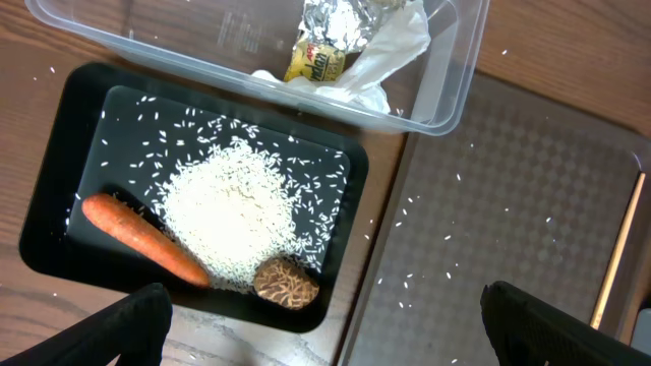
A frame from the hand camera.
- how far is the black tray at (68, 250) in front of gripper along the direction its pointing
[metres] No need to be exact.
= 0.18
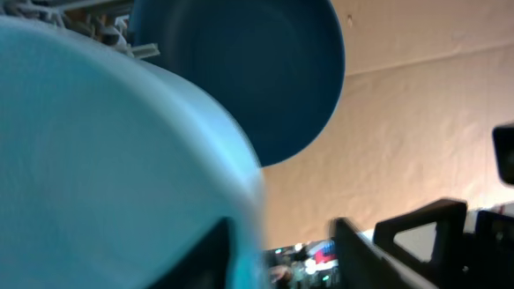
- how far is the dark blue dish at (242, 25) in front of gripper along the direction its pointing
[metres] No need to be exact.
= 0.22
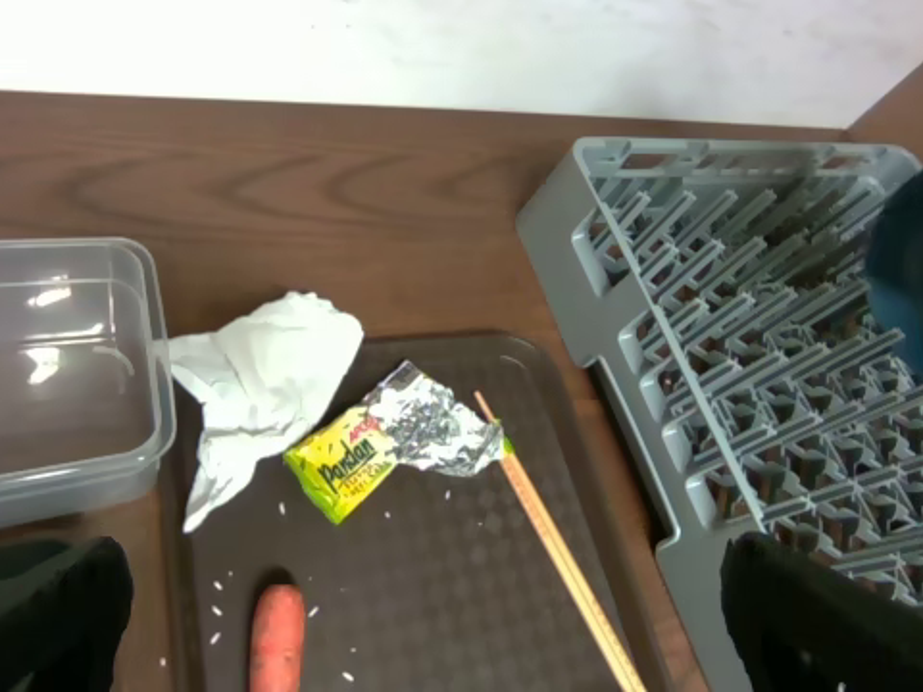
- how far is the carrot at (279, 617) in front of gripper along the direction its pointing
[metres] No need to be exact.
= 0.17
